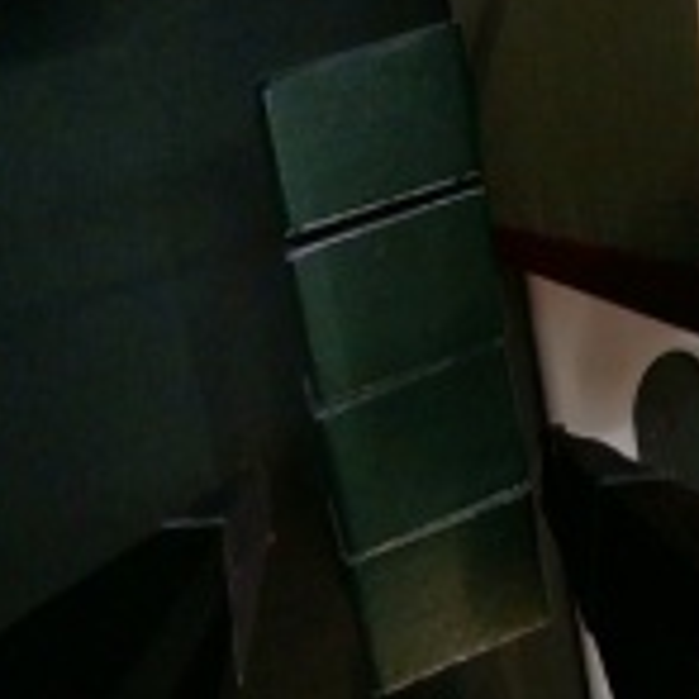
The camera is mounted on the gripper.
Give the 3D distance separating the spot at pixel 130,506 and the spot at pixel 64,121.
That's roughly 0.062 m.
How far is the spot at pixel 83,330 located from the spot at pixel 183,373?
Best guess: 0.021 m.
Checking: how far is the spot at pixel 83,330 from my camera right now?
Roughly 0.159 m from the viewpoint.
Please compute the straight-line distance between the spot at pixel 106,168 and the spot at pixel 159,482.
I'd say 0.051 m.
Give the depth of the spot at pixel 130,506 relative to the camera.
About 0.163 m.
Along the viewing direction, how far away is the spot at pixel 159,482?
Roughly 0.163 m.
